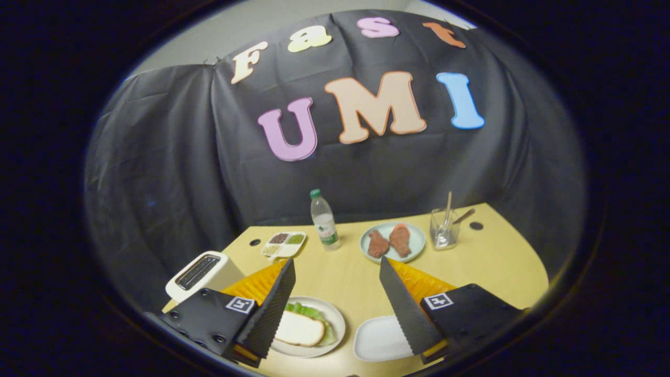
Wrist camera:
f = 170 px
Okay, the spot at (324,216) versus the leafy greens at (309,312): which one's closer to the camera? Return JSON.
Answer:
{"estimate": "leafy greens at (309,312)"}
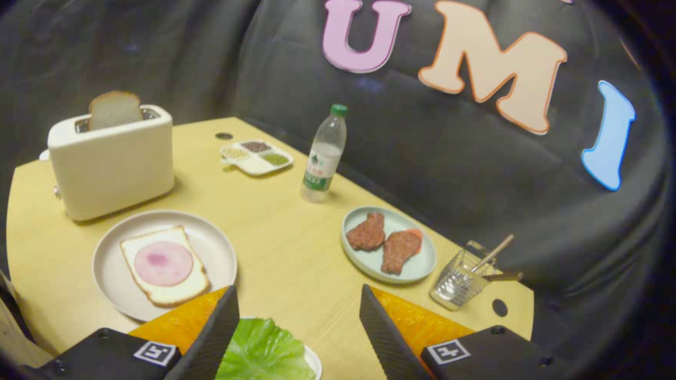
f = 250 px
Okay, the cream toaster at (111,163) versus the wooden table at (286,246): which one's closer to the camera? Return JSON.
Answer:
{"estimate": "cream toaster"}
